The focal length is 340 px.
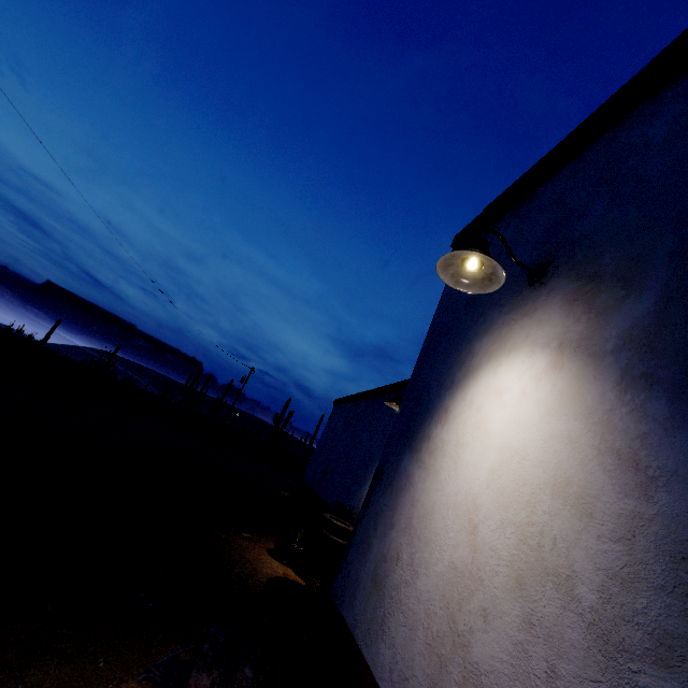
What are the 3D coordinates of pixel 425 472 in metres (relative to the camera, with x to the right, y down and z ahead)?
(0.63, 0.99, 2.65)

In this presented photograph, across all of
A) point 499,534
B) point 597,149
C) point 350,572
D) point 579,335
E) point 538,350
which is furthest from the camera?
point 350,572

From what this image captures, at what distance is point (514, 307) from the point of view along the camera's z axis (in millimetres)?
2609

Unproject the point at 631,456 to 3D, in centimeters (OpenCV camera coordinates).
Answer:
(113, 44, 135)

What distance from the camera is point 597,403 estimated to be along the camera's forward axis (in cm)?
160

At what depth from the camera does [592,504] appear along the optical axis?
140cm

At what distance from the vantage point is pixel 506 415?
2117 mm

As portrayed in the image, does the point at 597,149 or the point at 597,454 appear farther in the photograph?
the point at 597,149

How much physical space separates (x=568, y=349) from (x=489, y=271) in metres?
0.74

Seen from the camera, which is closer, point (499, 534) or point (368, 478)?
point (499, 534)

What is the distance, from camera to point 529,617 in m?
1.42

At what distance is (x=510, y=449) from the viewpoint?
6.42 ft

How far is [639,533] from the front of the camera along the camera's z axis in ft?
3.96

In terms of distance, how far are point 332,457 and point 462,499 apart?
374 inches

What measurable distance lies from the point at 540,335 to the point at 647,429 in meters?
0.93

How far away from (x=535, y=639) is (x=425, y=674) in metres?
0.74

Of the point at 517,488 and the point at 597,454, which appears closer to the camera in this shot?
the point at 597,454

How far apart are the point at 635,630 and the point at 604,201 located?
230cm

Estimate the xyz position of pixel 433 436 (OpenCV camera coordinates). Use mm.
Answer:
(728, 754, 2789)

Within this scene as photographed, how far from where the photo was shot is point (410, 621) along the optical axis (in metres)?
2.03

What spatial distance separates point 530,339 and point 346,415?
33.4ft

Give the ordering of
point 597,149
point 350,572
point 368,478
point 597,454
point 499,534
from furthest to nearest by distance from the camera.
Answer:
1. point 368,478
2. point 350,572
3. point 597,149
4. point 499,534
5. point 597,454

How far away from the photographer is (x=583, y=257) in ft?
7.12
